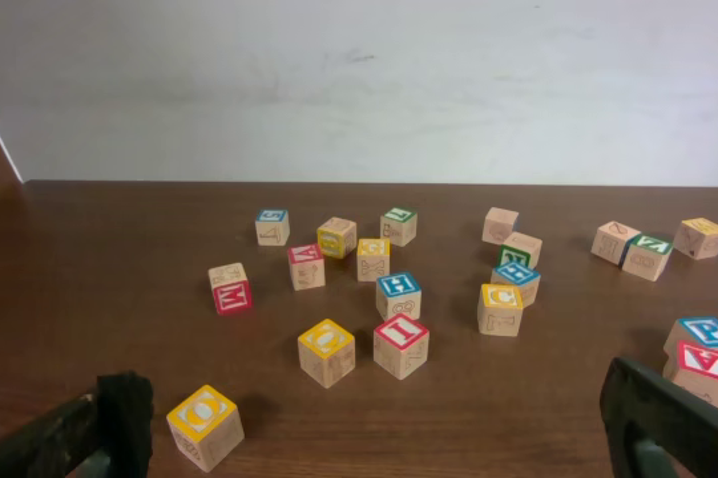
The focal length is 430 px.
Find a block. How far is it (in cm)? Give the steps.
Location: (205, 422)
Endpoints: (181, 450), (231, 402)
Apparent size = sqrt((231 - 181)^2 + (450 - 402)^2) = 69 px
True size: about 4.1 cm
Distance from the camera = focal length * true size / apparent size = 430 * 4.1 / 69 = 25.6 cm
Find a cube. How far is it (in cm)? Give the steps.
Location: (326, 343)
Endpoints: (307, 332), (348, 372)
Apparent size = sqrt((348 - 307)^2 + (372 - 332)^2) = 57 px
True size: about 4.2 cm
Distance from the camera = focal length * true size / apparent size = 430 * 4.2 / 57 = 31.7 cm
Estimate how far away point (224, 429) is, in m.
0.255
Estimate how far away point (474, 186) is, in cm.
62.4
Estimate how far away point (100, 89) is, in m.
0.594
